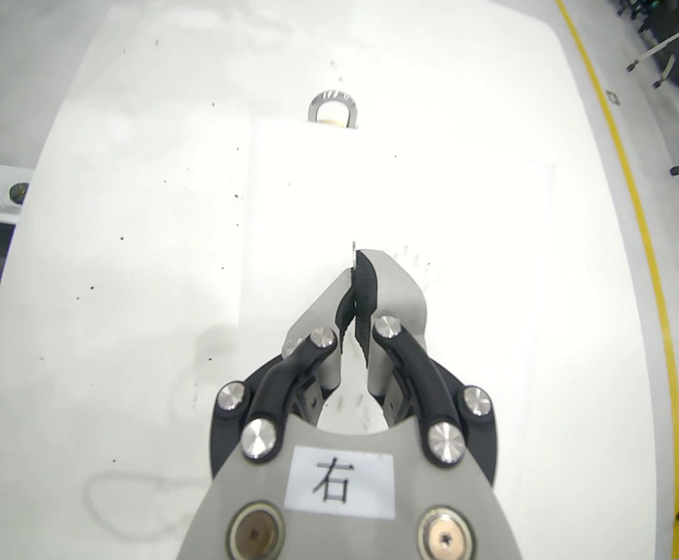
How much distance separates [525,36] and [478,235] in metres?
0.352

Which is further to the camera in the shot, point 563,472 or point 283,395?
point 563,472

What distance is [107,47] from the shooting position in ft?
0.739

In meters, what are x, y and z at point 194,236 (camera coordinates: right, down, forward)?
(-0.120, -0.026, 0.197)

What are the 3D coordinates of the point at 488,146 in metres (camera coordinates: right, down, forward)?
(0.156, -0.132, 0.265)

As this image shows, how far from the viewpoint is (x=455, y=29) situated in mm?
309

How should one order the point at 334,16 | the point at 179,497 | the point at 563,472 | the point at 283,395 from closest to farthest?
1. the point at 283,395
2. the point at 179,497
3. the point at 563,472
4. the point at 334,16

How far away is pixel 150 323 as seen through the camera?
0.584ft

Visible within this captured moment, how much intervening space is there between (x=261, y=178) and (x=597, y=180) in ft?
1.265

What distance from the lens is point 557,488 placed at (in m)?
0.189

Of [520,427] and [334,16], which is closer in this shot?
[520,427]

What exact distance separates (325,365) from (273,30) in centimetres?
35.4

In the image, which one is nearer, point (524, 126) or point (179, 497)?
point (179, 497)

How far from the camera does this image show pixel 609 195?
284mm

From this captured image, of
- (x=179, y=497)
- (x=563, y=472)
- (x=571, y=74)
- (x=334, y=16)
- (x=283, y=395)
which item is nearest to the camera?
(x=283, y=395)

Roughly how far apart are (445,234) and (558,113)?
0.258 meters

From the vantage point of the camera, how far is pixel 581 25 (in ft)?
1.222

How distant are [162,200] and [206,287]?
85 mm

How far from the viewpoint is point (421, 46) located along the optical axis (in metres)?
0.289

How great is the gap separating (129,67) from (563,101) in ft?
1.691

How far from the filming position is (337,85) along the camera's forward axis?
0.254 metres

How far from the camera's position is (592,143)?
300 millimetres

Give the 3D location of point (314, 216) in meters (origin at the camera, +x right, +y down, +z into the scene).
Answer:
(-0.024, -0.045, 0.215)
